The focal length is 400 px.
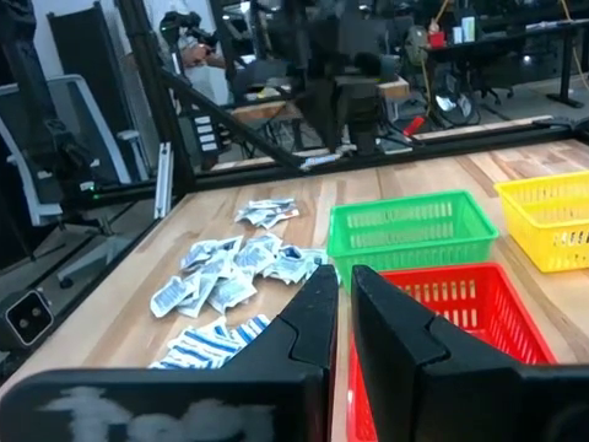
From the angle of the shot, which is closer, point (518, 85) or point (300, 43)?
point (300, 43)

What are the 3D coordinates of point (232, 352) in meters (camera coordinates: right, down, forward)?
(-0.051, 0.109, 0.332)

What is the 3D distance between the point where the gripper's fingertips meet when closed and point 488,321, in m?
0.24

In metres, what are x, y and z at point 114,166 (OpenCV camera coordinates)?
(-0.868, -0.265, 1.970)

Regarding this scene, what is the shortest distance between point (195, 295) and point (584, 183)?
0.44 m

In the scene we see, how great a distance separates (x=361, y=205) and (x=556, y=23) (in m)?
4.05

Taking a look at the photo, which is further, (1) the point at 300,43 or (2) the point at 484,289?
(1) the point at 300,43

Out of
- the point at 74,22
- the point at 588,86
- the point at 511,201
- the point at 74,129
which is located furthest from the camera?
the point at 588,86

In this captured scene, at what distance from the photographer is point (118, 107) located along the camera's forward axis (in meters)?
3.47

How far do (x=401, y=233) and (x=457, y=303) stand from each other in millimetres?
151

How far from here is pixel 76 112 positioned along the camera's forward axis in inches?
72.75

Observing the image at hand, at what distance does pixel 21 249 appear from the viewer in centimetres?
267.8

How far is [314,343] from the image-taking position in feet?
0.21

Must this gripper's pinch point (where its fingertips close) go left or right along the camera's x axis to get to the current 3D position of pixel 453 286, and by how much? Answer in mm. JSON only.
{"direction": "right", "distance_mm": 108}

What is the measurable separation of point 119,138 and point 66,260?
3.147 ft

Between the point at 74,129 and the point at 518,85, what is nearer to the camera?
the point at 74,129

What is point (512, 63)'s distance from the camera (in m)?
3.70

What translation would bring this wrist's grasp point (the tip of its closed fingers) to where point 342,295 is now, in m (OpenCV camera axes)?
(0.032, 0.055, 0.282)

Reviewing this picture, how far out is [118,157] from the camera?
78.41 inches

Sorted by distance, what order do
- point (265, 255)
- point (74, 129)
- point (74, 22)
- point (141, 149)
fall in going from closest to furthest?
1. point (265, 255)
2. point (74, 129)
3. point (141, 149)
4. point (74, 22)

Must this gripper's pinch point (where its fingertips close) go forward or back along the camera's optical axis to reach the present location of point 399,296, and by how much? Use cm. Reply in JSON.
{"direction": "back", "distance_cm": 2.4}

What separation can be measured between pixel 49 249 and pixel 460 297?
305.9cm

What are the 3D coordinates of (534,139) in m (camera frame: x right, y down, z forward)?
(0.427, -0.145, 0.685)

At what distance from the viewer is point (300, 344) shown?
0.07m

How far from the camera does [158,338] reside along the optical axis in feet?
1.26

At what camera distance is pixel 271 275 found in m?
0.45

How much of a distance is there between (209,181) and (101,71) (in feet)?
10.58
